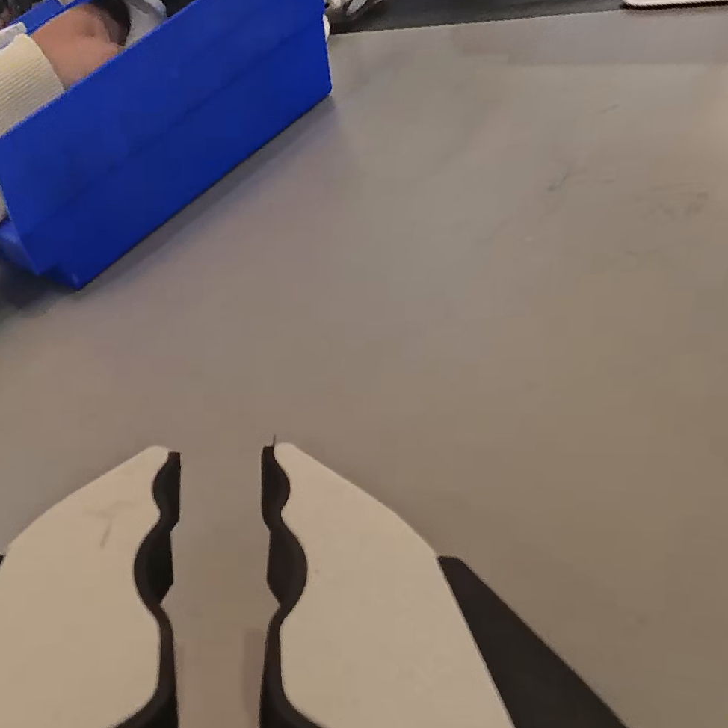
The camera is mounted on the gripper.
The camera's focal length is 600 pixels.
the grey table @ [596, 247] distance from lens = 30 cm
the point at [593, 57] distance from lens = 45 cm
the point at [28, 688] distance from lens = 6 cm
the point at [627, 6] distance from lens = 49 cm
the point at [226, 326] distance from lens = 33 cm
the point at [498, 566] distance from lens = 19 cm
